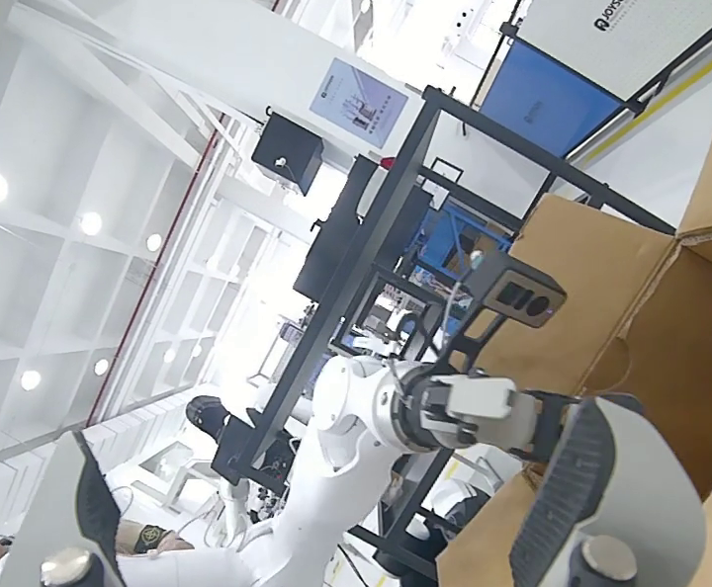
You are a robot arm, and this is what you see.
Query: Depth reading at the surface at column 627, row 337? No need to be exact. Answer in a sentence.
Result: The distance from the camera to the surface at column 627, row 337 is 415 millimeters.
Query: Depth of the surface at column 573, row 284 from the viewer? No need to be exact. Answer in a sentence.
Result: The picture puts the surface at column 573, row 284 at a depth of 442 millimeters.
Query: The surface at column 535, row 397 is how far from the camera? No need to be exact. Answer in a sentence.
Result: From the lens, the surface at column 535, row 397 is about 335 millimeters away.
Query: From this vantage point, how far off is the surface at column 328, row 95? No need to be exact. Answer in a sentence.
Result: The surface at column 328, row 95 sits 3918 millimeters from the camera.
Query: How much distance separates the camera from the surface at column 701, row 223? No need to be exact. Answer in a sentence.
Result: The camera sees the surface at column 701, row 223 at a depth of 368 millimeters.
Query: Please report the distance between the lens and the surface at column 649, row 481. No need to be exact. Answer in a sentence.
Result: The camera is separated from the surface at column 649, row 481 by 77 millimeters.
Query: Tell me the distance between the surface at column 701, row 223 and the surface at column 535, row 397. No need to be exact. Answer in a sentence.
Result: Between the surface at column 701, row 223 and the surface at column 535, row 397, the distance is 187 millimeters.
